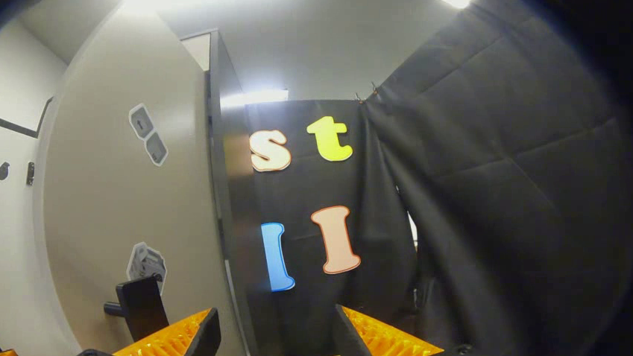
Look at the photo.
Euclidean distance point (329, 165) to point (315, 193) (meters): 0.168
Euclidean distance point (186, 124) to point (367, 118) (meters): 1.107
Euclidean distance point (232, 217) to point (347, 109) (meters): 1.108
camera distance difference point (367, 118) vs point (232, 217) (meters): 0.937
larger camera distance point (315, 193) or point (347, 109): point (347, 109)
